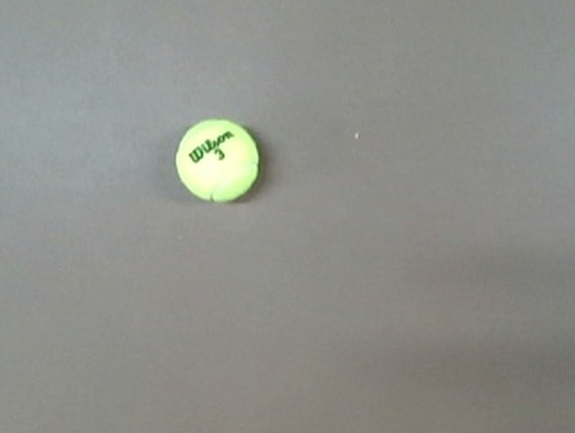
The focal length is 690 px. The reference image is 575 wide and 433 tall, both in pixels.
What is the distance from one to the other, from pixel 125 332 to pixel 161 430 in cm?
10.1

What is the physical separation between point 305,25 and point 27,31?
0.247 meters

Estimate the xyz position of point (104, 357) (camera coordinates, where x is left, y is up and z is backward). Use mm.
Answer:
(173, -134, -648)

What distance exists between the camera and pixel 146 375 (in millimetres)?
647

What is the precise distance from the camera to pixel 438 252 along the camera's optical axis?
62.9 cm

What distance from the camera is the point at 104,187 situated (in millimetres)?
640

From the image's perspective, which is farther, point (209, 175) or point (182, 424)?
point (182, 424)

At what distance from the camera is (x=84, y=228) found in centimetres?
64.2

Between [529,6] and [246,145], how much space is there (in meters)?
0.277

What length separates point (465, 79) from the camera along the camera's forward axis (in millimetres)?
621

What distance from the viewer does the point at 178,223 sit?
2.095 ft

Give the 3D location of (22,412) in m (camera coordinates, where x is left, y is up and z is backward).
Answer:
(0.255, -0.189, -0.654)

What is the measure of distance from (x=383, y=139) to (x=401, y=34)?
92 millimetres

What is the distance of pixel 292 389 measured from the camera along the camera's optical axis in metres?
0.641

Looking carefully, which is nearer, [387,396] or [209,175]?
[209,175]

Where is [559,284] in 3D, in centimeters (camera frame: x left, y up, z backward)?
(-25.2, -6.3, -62.6)

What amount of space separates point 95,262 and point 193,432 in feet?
0.607

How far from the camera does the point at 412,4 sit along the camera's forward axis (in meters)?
0.620

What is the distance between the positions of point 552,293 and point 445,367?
0.120 metres

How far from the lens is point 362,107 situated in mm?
627

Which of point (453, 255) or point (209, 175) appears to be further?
point (453, 255)
